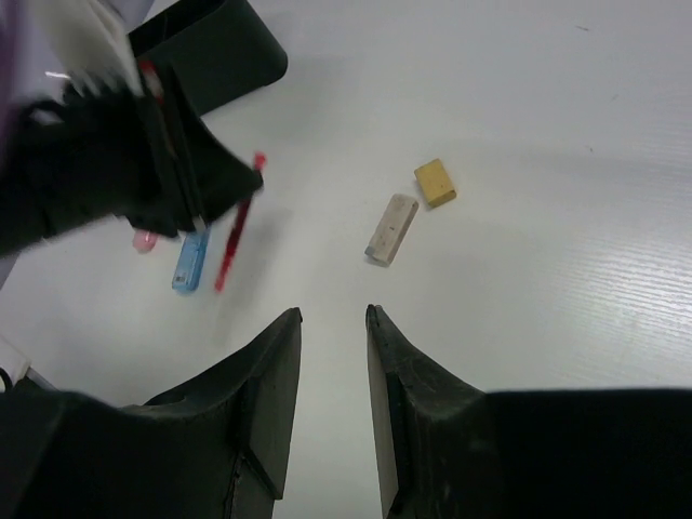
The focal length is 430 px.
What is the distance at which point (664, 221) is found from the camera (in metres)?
0.258

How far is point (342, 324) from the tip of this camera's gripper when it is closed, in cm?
18.7

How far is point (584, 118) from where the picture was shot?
0.990 ft

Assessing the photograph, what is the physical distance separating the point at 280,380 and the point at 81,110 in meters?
0.192

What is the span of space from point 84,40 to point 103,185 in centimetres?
7.2

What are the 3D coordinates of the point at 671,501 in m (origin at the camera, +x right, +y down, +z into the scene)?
(0.022, 0.016, 0.029)

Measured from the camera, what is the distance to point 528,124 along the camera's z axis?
32.0 centimetres

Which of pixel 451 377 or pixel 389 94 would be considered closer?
pixel 451 377

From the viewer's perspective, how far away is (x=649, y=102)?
0.286 meters

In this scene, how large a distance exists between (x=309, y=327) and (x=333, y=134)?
0.184 metres

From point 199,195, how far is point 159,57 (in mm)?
248

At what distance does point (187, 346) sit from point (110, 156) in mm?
226

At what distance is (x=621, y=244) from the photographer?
0.264m

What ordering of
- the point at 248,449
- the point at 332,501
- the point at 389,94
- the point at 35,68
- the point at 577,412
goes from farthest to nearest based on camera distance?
the point at 35,68 > the point at 389,94 > the point at 332,501 > the point at 248,449 > the point at 577,412

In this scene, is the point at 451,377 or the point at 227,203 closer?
the point at 451,377

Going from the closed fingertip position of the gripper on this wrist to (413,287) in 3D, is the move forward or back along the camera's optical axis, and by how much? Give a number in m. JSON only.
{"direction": "forward", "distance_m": 0.168}

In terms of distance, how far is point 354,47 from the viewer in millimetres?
433

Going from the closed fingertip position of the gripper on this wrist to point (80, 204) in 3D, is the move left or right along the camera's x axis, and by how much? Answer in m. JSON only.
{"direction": "left", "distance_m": 0.125}

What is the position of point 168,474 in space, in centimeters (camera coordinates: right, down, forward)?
(-2.1, 2.5, 5.0)

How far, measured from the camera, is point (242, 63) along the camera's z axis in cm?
43.7

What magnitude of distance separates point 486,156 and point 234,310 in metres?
0.251

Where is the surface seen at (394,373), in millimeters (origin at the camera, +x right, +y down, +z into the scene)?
(10, 23, 88)

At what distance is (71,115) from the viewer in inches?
8.18

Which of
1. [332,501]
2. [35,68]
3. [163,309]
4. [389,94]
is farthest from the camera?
[35,68]

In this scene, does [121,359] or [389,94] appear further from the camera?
[121,359]

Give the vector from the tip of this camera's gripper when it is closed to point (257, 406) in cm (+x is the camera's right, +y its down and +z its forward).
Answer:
(-1.2, 0.8, -6.9)

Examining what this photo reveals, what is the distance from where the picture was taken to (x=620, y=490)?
0.029 meters
